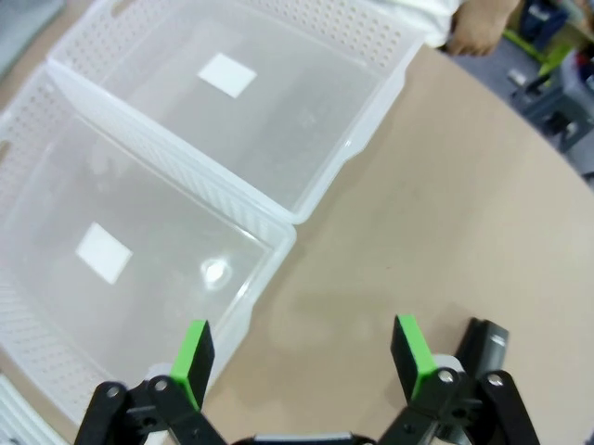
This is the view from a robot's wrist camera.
Does the gap between the lens and point (x=525, y=153) exceed 19 cm? Reply YES or NO. YES.
Tell me the distance from the camera to point (x=81, y=36). Approx. 24.0 cm.
Checking: how far is point (x=457, y=206) from my camera right now? Approx. 30.1 cm.
how far is it point (x=252, y=71) to point (x=81, y=36) Approx. 18.2 cm.
How far is point (x=135, y=44) from me, looking through this camera? Approx. 30.7 cm.
